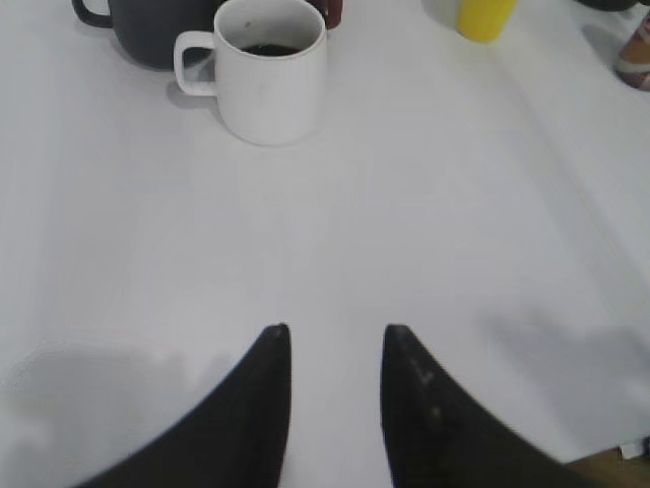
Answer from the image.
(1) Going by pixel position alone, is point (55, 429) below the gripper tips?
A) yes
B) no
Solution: A
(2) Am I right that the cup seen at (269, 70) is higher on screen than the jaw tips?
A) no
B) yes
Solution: B
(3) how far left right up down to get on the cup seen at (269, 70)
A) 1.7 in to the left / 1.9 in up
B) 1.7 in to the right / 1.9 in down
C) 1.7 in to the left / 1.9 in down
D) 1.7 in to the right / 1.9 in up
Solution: A
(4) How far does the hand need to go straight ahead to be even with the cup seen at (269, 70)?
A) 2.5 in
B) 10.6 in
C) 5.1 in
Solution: B
